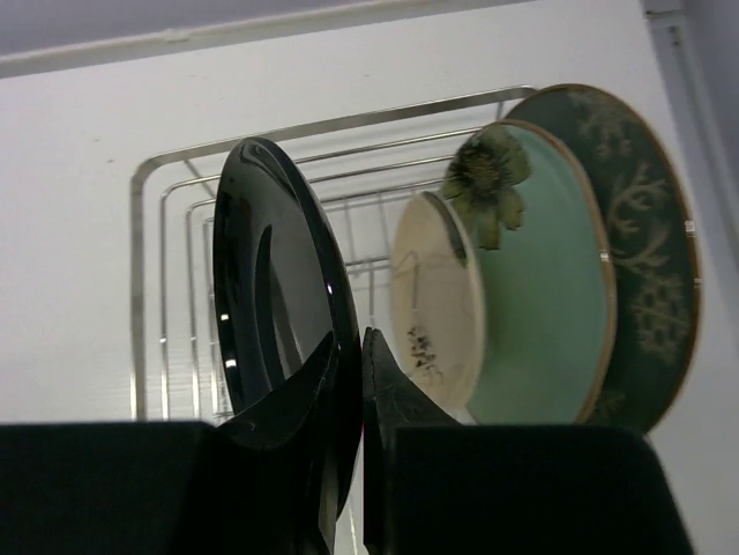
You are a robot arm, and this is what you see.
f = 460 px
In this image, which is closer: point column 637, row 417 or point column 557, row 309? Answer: point column 637, row 417
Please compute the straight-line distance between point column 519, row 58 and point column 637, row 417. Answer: approximately 37.4 cm
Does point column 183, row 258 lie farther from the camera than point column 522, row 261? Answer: yep
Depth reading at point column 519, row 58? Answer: approximately 44.9 cm
